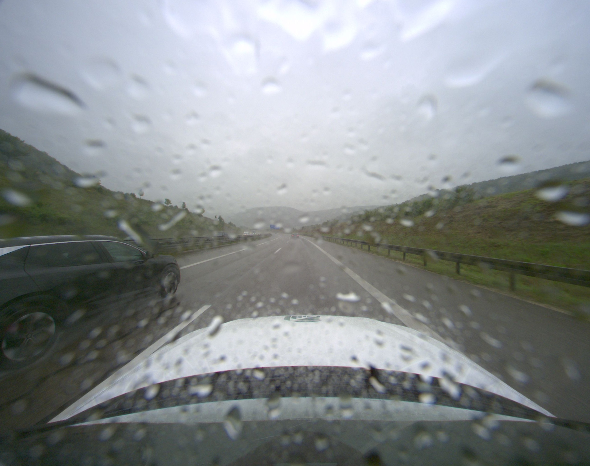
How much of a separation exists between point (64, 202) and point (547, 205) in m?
67.2

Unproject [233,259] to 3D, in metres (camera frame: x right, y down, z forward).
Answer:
(-3.89, 1.66, 13.16)

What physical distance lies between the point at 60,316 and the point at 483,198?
940 inches

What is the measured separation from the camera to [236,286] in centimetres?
629

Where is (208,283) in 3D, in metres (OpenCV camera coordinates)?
(-2.88, 1.60, 6.97)

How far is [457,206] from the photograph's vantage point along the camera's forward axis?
19.7 m

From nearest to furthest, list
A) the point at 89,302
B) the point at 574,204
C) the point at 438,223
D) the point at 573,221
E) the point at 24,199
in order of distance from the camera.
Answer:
the point at 89,302, the point at 573,221, the point at 574,204, the point at 438,223, the point at 24,199

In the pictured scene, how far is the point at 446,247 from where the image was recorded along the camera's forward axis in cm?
1358

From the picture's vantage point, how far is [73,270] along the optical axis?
3140 mm

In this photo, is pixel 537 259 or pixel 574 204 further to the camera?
pixel 574 204

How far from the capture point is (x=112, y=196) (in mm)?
66607

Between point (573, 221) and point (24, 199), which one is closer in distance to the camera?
point (573, 221)

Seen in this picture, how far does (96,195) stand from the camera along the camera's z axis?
58368mm

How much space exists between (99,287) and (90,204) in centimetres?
6389

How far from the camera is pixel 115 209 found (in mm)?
54744

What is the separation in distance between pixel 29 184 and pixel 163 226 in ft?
79.6

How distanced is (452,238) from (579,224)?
224 inches

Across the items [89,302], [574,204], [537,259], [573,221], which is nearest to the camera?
[89,302]

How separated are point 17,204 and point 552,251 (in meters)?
52.4

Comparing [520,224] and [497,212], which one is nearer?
[520,224]

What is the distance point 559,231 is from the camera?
906 cm

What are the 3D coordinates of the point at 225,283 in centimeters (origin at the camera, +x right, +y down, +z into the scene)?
(-230, 159, 690)

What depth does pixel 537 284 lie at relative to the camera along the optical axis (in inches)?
268
